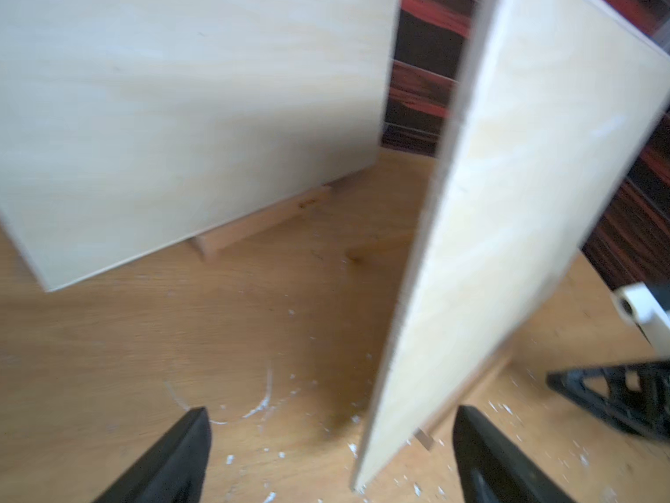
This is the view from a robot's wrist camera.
[INFO] the point at <184, 464>/the point at <362, 197> closer to camera: point at <184, 464>
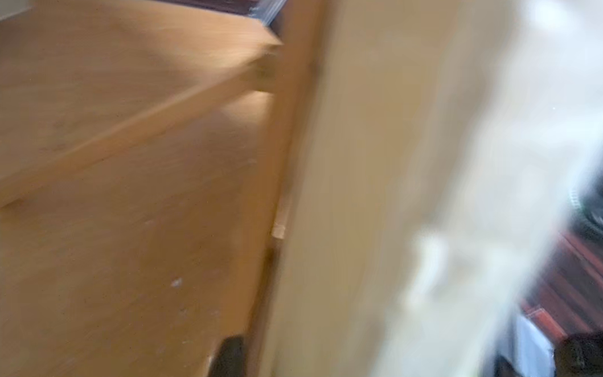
[INFO] the point at <122, 234>/the point at <595, 260> closer to camera: point at <122, 234>
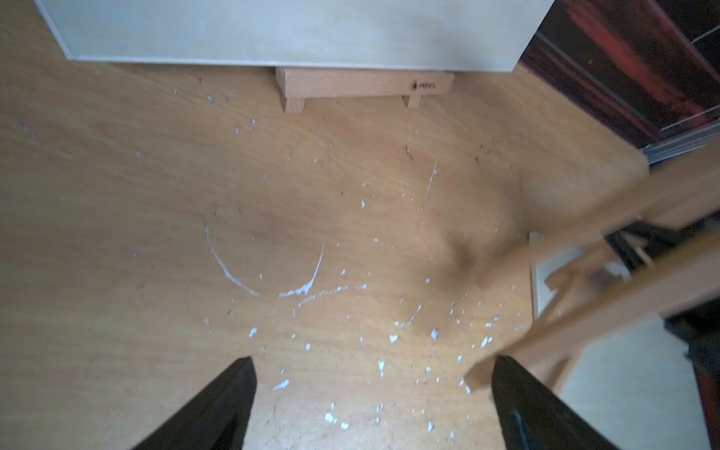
[INFO] the point at <644, 434>/the point at <182, 200> closer to camera: point at <182, 200>
